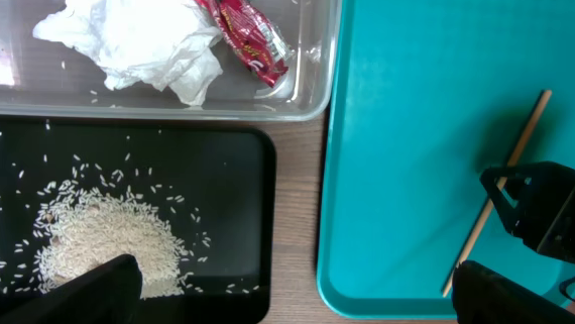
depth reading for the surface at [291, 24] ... 11.5 inches
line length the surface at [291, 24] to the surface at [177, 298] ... 11.4 inches
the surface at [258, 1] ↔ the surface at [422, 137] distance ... 8.0 inches
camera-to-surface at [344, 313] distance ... 13.4 inches
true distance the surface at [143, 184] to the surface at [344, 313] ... 9.4 inches
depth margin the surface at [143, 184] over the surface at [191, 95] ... 2.8 inches
